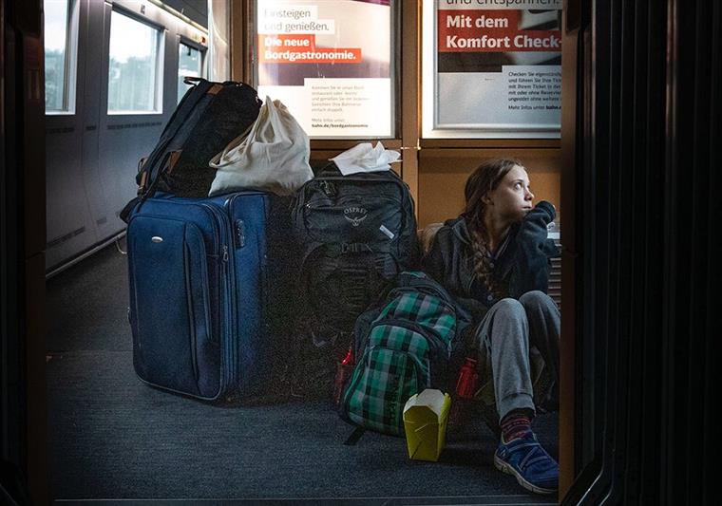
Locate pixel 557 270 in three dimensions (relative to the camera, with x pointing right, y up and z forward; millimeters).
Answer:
(688, -60, 3467)

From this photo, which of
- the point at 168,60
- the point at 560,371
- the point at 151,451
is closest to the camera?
the point at 560,371

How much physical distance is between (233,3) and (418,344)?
1.42m

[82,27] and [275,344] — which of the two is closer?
[275,344]

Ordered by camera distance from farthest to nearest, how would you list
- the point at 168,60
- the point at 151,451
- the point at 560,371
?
the point at 168,60 → the point at 151,451 → the point at 560,371

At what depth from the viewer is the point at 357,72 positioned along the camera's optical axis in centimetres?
363

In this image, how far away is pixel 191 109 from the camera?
3.54 m

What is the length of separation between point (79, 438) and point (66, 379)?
0.43m

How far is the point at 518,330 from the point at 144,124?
175 cm

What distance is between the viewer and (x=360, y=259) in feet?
11.5

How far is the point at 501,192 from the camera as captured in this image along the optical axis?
3627 millimetres

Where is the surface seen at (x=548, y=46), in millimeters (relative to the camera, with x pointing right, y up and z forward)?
(680, 751, 3584)

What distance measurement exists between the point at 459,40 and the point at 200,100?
97 cm

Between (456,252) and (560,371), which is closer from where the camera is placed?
(560,371)

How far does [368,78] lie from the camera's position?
3.64m

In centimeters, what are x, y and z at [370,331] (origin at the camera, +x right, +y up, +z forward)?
(3, -27, 340)

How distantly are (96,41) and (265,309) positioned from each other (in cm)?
311

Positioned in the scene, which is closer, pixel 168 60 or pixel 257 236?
pixel 257 236

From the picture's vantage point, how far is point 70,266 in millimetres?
4242

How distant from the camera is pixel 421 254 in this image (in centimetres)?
351

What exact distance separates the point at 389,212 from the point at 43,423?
56.1 inches

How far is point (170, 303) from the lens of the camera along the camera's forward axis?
3.52 meters

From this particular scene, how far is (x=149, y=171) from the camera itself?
11.7ft
